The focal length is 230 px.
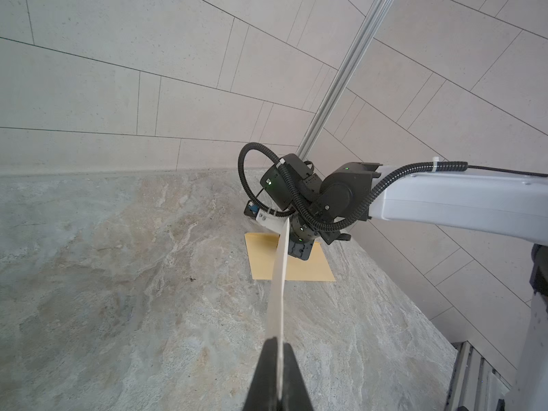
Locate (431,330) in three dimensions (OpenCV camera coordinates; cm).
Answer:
(40.5, 30.2, 57.4)

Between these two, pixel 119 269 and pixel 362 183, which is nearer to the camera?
pixel 362 183

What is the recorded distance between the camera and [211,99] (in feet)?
1.824

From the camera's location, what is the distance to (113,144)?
486 mm

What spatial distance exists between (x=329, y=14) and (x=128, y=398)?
2.615ft

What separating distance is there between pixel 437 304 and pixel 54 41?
0.974 meters

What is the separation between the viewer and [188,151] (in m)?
0.606

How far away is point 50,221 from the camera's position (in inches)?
14.43

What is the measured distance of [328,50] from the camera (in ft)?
2.185

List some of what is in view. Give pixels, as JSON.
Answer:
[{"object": "letter", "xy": [278, 284]}]

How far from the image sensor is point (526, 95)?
0.500 meters

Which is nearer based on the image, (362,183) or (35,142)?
(362,183)

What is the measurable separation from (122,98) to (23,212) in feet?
0.792

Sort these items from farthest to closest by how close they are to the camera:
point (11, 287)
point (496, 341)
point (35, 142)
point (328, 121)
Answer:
1. point (328, 121)
2. point (496, 341)
3. point (35, 142)
4. point (11, 287)

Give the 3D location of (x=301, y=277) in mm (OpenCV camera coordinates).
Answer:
(63, 153, 512)

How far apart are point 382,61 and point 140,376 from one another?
2.799 ft

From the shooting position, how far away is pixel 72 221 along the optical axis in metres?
0.381

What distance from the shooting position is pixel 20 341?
25.5 cm
